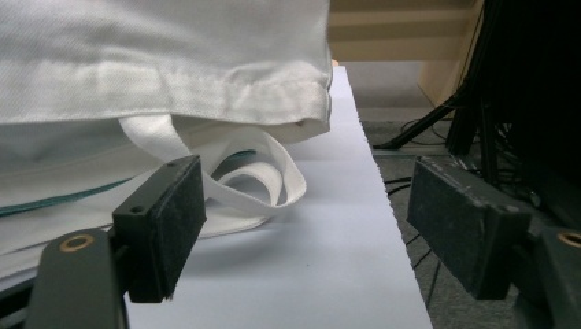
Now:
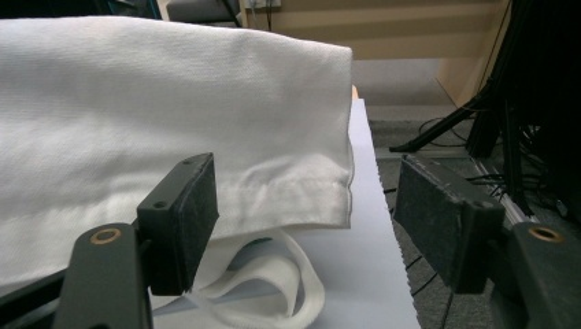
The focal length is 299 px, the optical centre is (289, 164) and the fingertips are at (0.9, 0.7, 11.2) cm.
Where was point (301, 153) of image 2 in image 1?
[283, 60]
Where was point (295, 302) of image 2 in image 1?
[278, 197]
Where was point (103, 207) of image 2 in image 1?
[94, 68]
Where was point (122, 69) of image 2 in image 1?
out of view
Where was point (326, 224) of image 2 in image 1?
[307, 117]
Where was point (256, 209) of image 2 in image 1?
[241, 103]
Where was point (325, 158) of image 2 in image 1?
[306, 63]
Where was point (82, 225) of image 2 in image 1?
[75, 81]
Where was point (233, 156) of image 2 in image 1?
[219, 53]
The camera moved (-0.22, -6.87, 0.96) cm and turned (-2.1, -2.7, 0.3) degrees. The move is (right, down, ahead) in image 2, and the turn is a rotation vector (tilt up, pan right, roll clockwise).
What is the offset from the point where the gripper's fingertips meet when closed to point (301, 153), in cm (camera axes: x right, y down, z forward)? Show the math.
Match in image 1: (283, 60)
Lens distortion: small
Without the rotation = (283, 60) rotated by (2.1, 2.7, -0.3) degrees = (297, 48)
Shift in y = 48 - 153 = -105 px
Pixels from centre = 48 - 164 = -116 px
Depth = (focal length * move down - pixels from centre * move ahead) / shift = (299 * (-6.87) - (-116) * 0.96) / (-105) = (-2054.13 - (-111.36)) / (-105) = -1942.77 / (-105) = 18.5 cm
Right of the camera = (x - centre x) * depth / focal length = (301 - 289) * 18.5 / 299 = 0.7 cm
Down from the camera = (y - centre y) * depth / focal length = (153 - 164) * 18.5 / 299 = -0.7 cm
Offset = (right, down, depth) - fingertips = (0.7, -0.7, 18.5) - (0.9, 0.7, 11.2) = (-0.2, -1.4, 7.3) cm
Would the fingertips close on that exact spot? no
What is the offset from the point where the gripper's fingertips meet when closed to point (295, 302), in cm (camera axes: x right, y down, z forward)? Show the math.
Match in image 1: (278, 197)
Lens distortion: small
Without the rotation = (278, 197) rotated by (2.1, 2.7, -0.3) degrees = (292, 186)
Shift in y = 186 - 302 = -116 px
Pixels from centre = 186 - 164 = 22 px
Depth = (focal length * move down - pixels from centre * move ahead) / shift = (299 * (-6.87) - 22 * 0.96) / (-116) = (-2054.13 - 21.12) / (-116) = -2075.25 / (-116) = 17.9 cm
Right of the camera = (x - centre x) * depth / focal length = (295 - 289) * 17.9 / 299 = 0.4 cm
Down from the camera = (y - centre y) * depth / focal length = (302 - 164) * 17.9 / 299 = 8.3 cm
Offset = (right, down, depth) - fingertips = (0.4, 8.3, 17.9) - (0.9, 0.7, 11.2) = (-0.5, 7.6, 6.7) cm
Would the fingertips close on that exact spot? no
